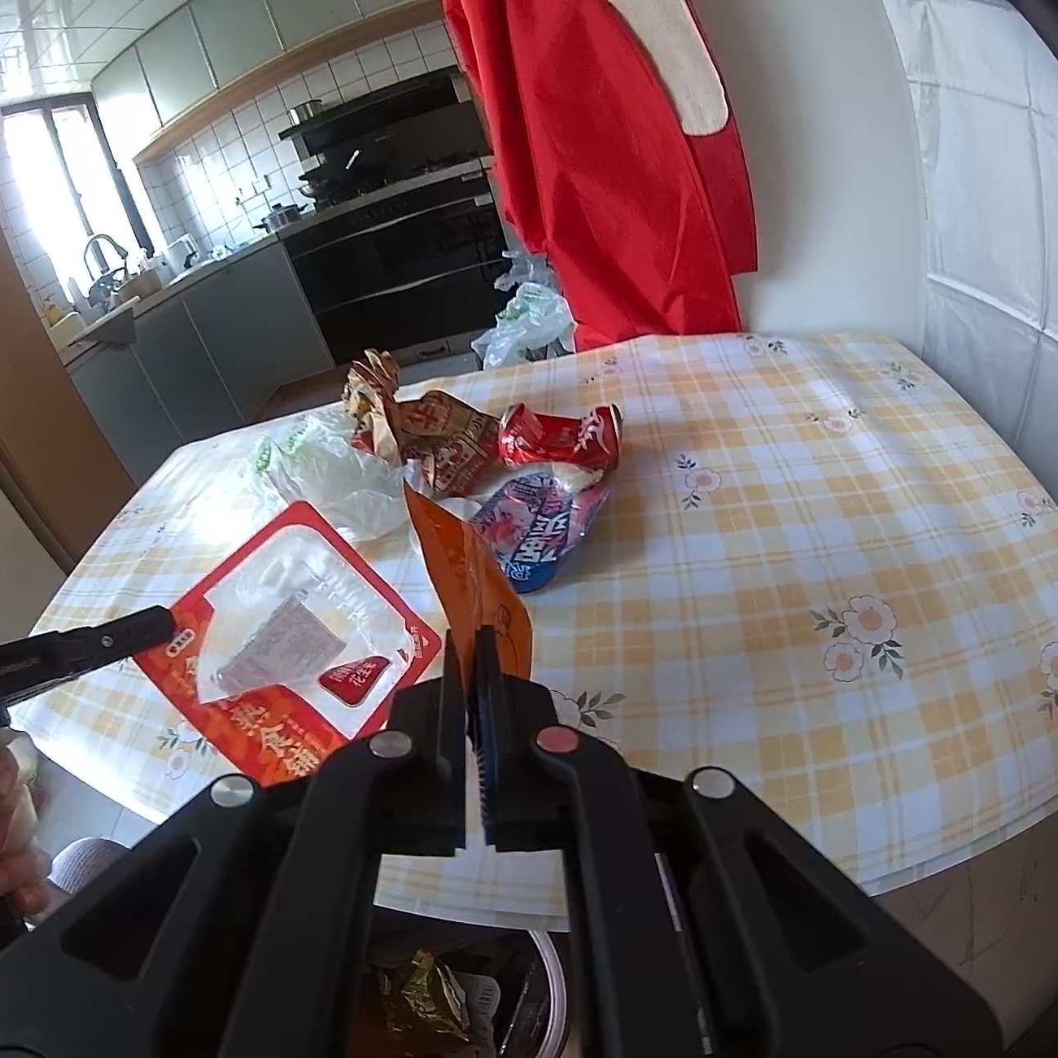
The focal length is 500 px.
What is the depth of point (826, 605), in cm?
25.2
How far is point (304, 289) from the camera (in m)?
1.964
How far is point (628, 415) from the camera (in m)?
0.472
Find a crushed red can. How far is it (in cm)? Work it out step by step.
Position in the image: (588, 442)
Edges: (499, 432), (620, 438)
Apparent size = √((620 - 499)² + (438 - 432)²) = 121 px
Actual size ≈ 9.7 cm
Depth = focal length · actual size / apparent size = 500 · 9.7 / 121 = 40.1 cm
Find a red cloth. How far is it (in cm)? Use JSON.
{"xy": [601, 189], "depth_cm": 45.3}
